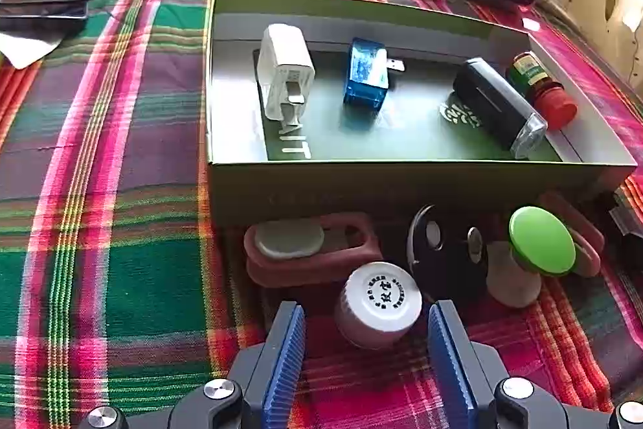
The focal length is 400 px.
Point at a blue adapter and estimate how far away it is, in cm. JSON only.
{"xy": [366, 72], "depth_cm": 21.0}
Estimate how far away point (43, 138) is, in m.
0.149
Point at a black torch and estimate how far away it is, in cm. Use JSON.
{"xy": [497, 106], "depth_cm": 21.5}
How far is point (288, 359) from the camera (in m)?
0.092
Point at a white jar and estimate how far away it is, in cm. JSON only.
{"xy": [378, 302], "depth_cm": 12.7}
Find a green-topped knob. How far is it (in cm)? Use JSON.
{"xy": [543, 240], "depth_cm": 14.9}
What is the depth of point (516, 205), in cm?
19.5
